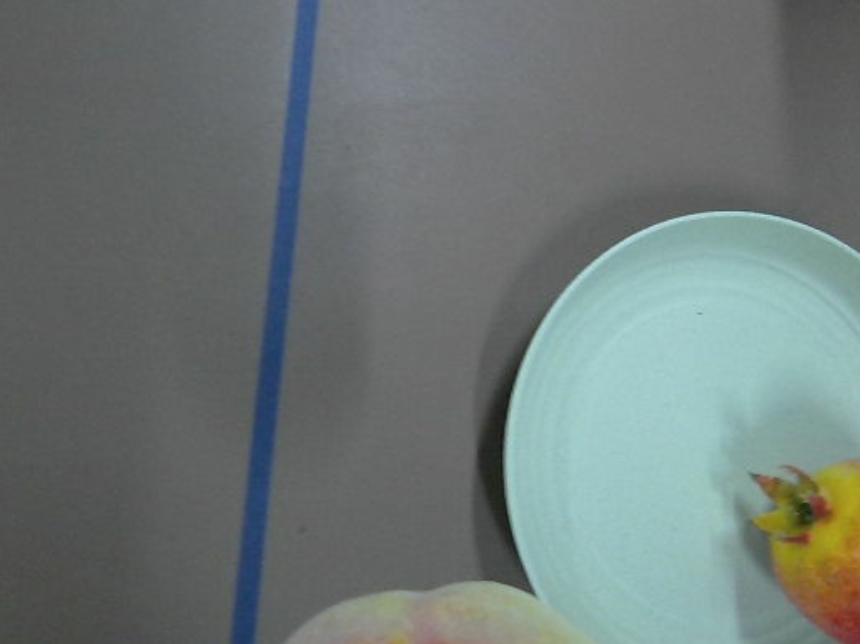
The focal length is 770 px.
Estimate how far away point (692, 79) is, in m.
0.397
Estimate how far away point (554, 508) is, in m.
0.331
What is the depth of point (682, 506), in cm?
35.3
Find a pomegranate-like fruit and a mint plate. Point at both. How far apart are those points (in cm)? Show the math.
Pomegranate-like fruit: pixel (844, 554), depth ~ 31.5 cm
Mint plate: pixel (654, 438), depth ~ 35.5 cm
Offset across the image ~ 7.6 cm
Depth offset = 35.5 - 31.5 = 4.0 cm
Straight-line distance = sqrt(offset across the image**2 + depth offset**2) = sqrt(7.6**2 + 4.0**2) = 8.6 cm
